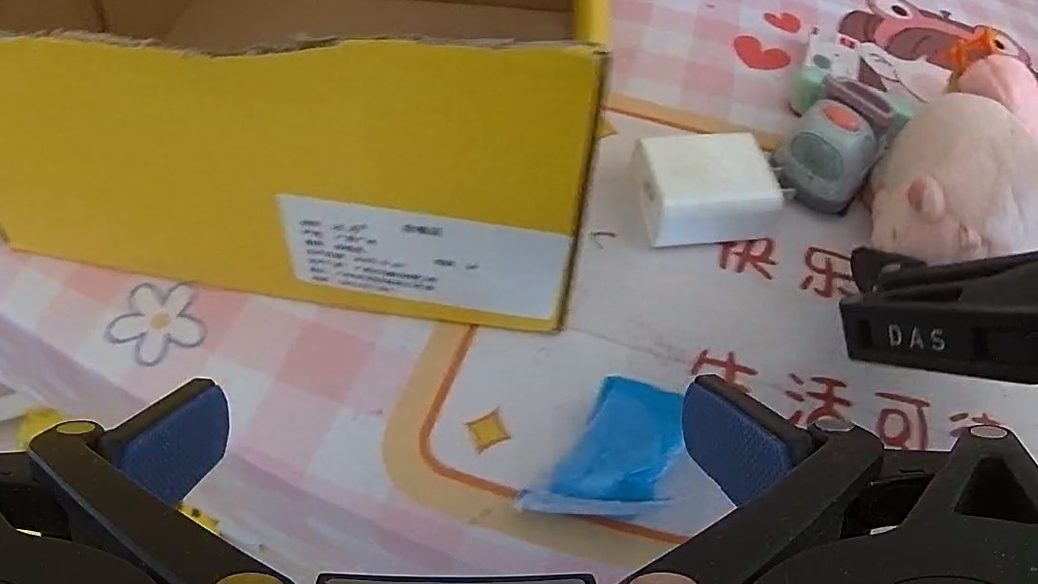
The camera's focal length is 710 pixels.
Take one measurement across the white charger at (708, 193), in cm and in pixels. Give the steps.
Real size ≈ 4.4 cm
Opposite edges: (705, 134), (712, 245)
Apparent size = √((712 − 705)² + (245 − 134)²) = 111 px
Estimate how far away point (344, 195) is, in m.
0.204
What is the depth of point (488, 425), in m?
0.218
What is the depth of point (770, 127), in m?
0.317
